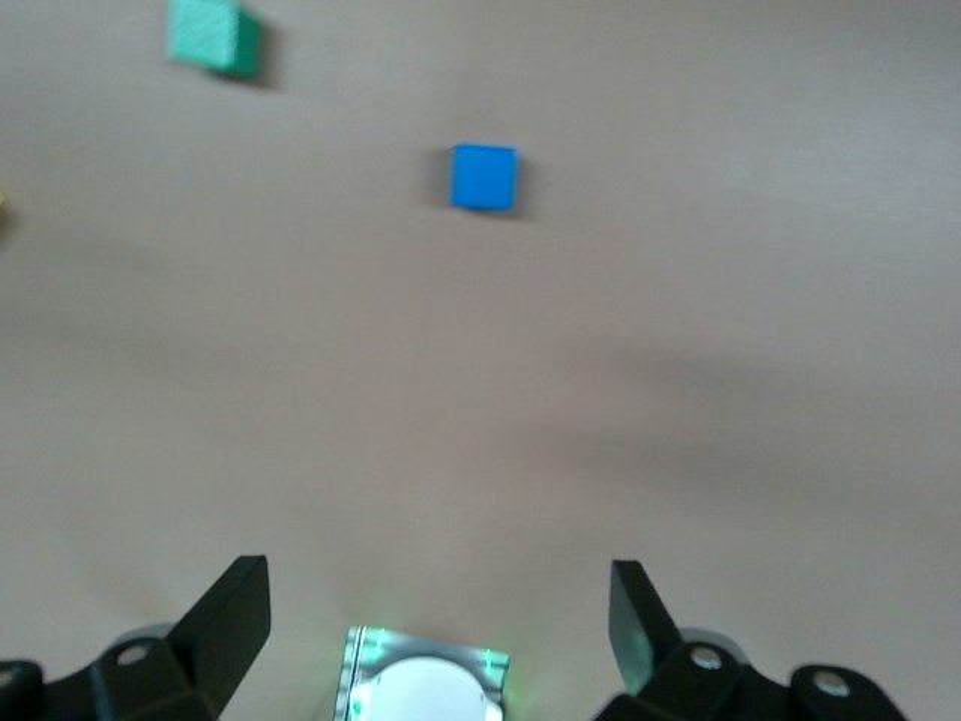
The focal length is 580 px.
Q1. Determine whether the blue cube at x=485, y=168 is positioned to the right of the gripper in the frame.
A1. yes

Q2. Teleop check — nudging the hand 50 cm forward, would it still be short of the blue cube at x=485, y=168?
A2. no

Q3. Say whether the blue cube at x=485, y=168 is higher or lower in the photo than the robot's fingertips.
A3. higher

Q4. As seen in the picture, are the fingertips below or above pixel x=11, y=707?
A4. above

